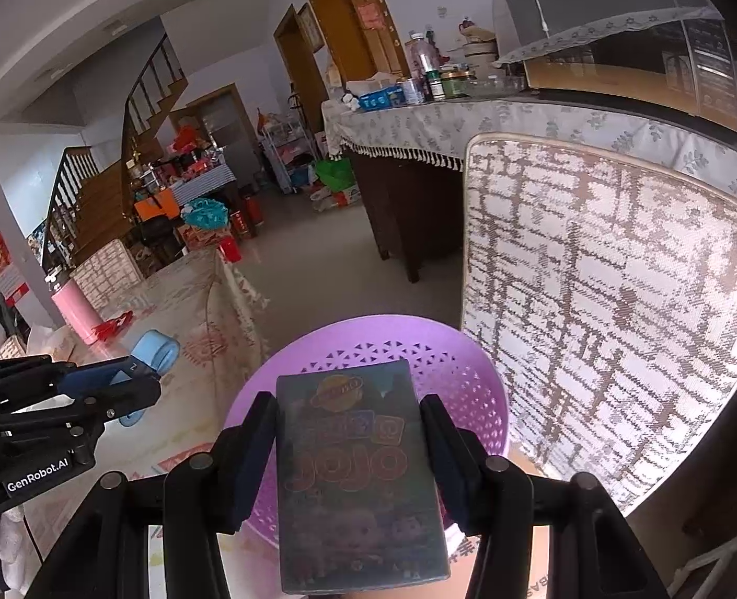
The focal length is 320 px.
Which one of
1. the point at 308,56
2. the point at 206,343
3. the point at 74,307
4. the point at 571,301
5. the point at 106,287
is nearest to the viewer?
the point at 571,301

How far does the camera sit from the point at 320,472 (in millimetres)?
92

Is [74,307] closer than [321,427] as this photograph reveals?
No

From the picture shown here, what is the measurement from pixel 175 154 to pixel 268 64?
94.09 inches

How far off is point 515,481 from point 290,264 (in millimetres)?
2297

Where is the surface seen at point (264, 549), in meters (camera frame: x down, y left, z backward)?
(0.177, 0.071, -0.168)

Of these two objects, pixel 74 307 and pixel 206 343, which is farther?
pixel 74 307

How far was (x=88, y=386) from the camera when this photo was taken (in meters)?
0.131

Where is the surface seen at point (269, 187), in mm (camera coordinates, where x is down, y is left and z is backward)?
(-1612, 1380, -4234)

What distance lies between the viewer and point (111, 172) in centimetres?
302.8

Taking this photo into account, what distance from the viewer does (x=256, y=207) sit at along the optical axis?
3223 millimetres

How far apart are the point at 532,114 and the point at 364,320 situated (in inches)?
23.06

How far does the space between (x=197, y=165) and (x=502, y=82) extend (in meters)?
2.828

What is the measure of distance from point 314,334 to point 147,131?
17.264 ft

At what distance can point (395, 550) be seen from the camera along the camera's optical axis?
0.234 ft

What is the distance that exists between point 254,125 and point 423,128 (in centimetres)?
440.8

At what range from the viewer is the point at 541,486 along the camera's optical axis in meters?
0.066

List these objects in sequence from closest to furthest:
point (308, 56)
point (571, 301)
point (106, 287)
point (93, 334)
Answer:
point (571, 301) → point (93, 334) → point (106, 287) → point (308, 56)

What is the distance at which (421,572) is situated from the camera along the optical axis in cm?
6.5

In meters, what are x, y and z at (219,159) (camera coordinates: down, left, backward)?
(-1.399, 1.434, -2.704)

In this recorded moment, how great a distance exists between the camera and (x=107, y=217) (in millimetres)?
2876

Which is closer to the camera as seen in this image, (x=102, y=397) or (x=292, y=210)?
(x=102, y=397)

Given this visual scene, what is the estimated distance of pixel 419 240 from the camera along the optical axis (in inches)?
63.32
